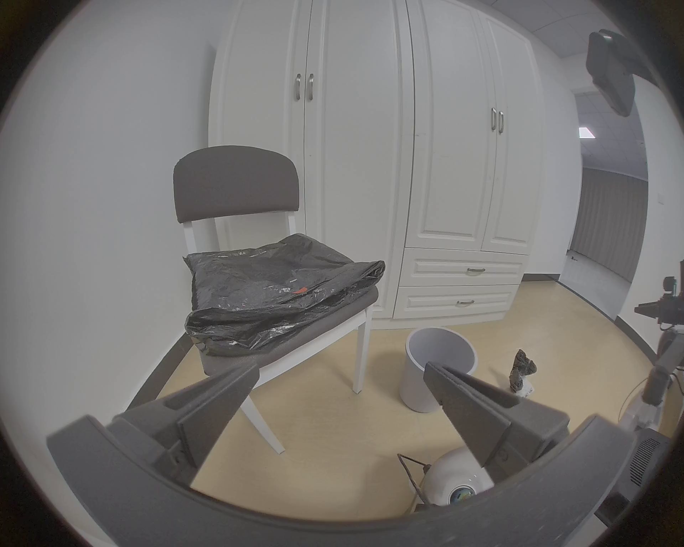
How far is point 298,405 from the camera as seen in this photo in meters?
0.549

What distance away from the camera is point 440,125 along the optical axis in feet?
1.733

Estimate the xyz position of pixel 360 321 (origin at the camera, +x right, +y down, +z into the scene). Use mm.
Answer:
(47, 116, 441)

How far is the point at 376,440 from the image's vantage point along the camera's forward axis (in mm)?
440

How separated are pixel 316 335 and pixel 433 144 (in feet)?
2.475

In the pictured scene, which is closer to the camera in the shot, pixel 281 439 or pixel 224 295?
pixel 224 295

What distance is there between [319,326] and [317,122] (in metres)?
0.665

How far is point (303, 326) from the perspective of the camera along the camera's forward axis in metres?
0.286

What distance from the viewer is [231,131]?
0.525 m

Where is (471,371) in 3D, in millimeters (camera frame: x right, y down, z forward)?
(359, 272, 407)

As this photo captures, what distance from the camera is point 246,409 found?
0.819 ft

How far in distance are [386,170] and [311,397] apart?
0.866m

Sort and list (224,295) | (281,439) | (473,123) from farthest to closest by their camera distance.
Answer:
(473,123) → (281,439) → (224,295)

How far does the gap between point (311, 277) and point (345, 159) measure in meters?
0.467

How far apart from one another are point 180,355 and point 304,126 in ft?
3.587

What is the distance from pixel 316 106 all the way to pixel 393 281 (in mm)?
760

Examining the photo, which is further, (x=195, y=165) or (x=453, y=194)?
(x=453, y=194)

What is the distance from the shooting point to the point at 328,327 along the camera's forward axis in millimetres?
322

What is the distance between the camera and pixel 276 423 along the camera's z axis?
1.570ft

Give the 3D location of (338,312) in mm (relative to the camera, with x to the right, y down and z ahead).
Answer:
(-5, 72, 340)

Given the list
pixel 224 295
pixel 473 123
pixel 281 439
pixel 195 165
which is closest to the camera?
pixel 224 295

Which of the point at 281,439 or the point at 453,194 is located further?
the point at 453,194

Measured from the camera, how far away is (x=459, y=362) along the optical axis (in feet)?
1.714
